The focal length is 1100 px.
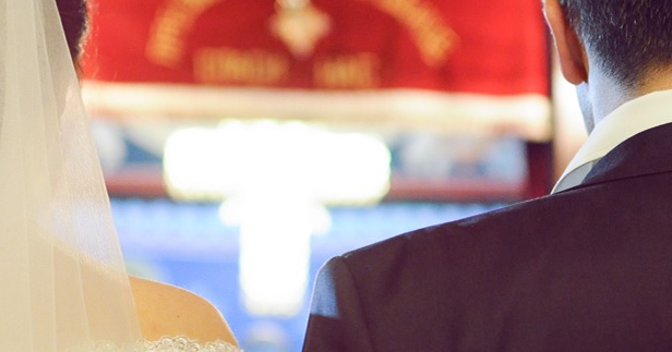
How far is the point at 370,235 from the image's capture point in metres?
5.35

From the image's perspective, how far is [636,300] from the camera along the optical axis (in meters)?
1.08

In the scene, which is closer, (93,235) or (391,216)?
(93,235)

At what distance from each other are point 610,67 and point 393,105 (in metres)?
3.84

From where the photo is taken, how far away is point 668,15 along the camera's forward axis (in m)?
1.17

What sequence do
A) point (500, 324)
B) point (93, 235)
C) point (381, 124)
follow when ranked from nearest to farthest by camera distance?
point (500, 324) < point (93, 235) < point (381, 124)

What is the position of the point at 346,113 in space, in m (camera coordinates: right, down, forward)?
(0.05, -0.29, 5.03)

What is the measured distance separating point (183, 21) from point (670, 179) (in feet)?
13.6

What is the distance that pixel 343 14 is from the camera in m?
5.10

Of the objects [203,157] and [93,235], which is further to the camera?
[203,157]

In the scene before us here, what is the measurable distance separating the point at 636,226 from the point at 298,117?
3971 millimetres

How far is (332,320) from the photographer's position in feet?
3.65

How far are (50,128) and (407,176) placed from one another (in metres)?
3.59

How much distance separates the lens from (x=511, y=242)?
43.3 inches

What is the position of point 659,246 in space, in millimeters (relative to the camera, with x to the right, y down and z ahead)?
(319, 70, 1091)

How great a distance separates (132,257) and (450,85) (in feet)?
5.66

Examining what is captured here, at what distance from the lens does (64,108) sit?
69.2 inches

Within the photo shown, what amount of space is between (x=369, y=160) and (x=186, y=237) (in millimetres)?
965

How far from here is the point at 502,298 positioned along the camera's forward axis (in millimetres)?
1083

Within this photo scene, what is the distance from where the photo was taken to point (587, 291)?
1079mm

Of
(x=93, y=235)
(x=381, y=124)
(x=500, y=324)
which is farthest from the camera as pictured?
(x=381, y=124)

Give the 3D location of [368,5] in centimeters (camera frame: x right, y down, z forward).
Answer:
(15, -80, 513)

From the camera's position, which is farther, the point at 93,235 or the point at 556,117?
the point at 556,117
